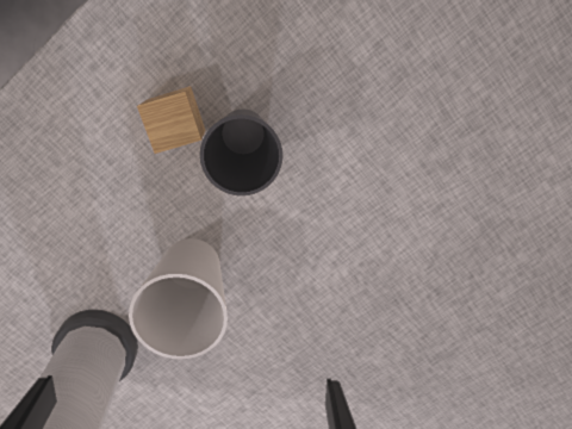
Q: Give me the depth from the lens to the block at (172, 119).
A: 16.8 inches.
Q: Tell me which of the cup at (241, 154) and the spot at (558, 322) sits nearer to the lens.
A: Pretty sure it's the cup at (241, 154).
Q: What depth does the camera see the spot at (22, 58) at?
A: About 40.7 inches.
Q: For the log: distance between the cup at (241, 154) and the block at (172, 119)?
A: About 3.2 inches apart.
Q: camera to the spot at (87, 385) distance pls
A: 17.3 inches or so.
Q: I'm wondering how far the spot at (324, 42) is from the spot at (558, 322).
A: Around 15.9 inches.
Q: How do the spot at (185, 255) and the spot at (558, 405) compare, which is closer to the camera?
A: The spot at (185, 255) is nearer the lens.
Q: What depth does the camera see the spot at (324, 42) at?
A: Depth: 17.9 inches.
